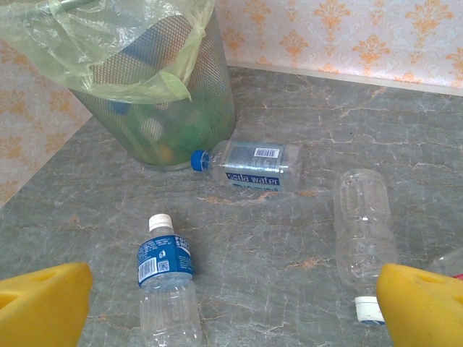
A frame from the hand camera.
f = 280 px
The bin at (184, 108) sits 31 cm from the gripper's fingertips.
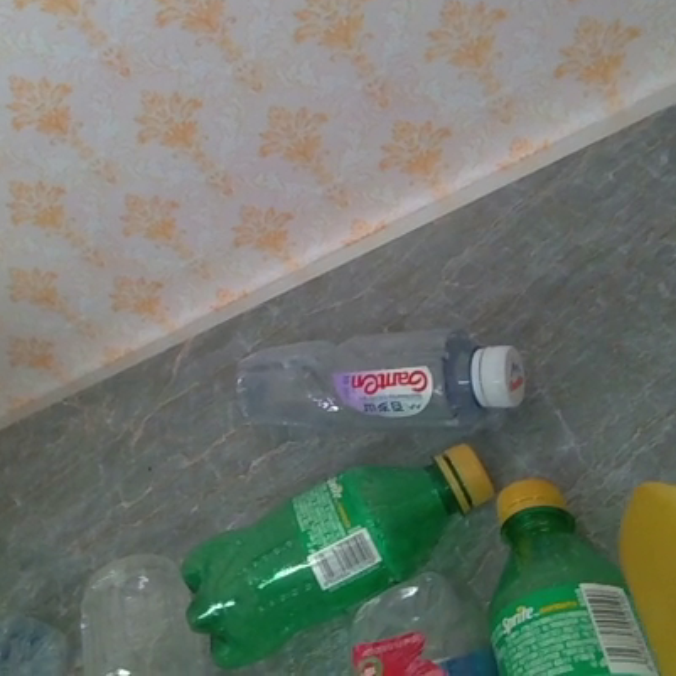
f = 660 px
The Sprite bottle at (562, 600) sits 20 cm from the gripper's fingertips.
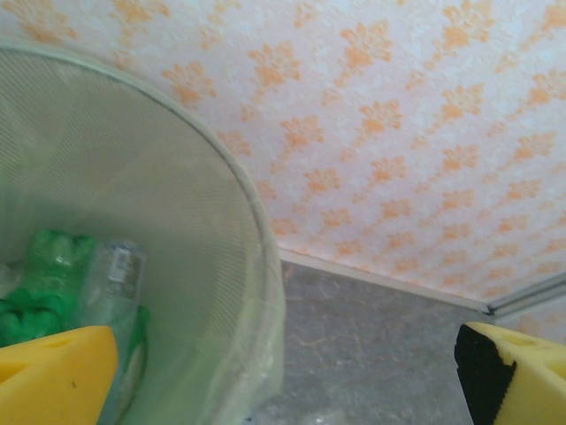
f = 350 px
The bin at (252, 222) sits 14 cm from the gripper's fingertips.
